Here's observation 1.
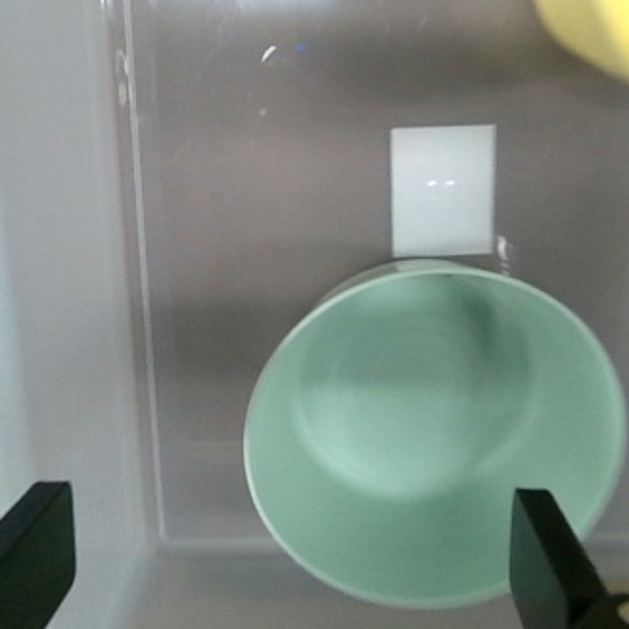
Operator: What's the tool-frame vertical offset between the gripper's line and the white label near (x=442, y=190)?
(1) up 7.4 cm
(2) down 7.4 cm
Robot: 1
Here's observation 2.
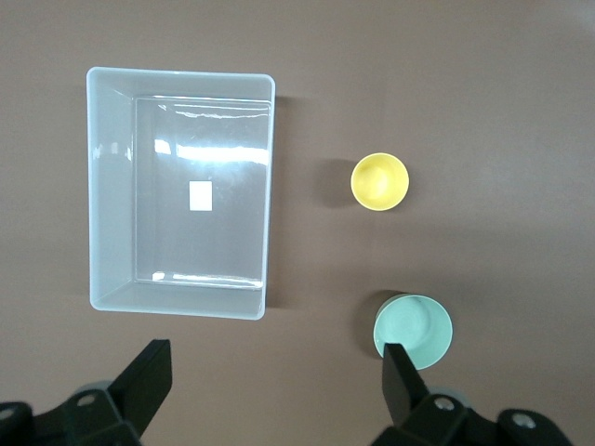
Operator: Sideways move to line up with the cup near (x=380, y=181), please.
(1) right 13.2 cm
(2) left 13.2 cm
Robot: 1
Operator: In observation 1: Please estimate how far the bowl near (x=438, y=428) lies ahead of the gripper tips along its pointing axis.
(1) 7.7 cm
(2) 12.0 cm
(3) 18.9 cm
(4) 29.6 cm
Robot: 2
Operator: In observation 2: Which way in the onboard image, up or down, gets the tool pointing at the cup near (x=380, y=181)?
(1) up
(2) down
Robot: 1
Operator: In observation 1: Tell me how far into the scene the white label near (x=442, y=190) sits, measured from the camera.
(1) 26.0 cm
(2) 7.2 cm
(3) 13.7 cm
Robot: 1
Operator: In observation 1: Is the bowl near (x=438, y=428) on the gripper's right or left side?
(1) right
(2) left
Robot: 1
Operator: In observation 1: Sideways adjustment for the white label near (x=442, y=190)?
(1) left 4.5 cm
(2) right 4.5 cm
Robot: 2
